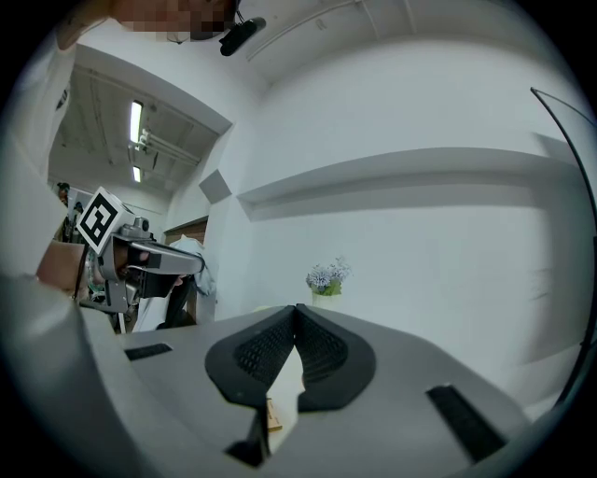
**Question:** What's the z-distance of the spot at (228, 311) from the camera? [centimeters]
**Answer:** 83.9 cm

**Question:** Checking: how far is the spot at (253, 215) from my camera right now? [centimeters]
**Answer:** 105.0 cm

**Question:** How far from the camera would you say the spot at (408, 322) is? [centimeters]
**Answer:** 42.9 cm

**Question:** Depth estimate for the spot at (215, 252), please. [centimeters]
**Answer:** 88.2 cm

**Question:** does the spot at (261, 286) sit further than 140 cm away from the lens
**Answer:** no

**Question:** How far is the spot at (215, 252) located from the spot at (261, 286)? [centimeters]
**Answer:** 39.2 cm

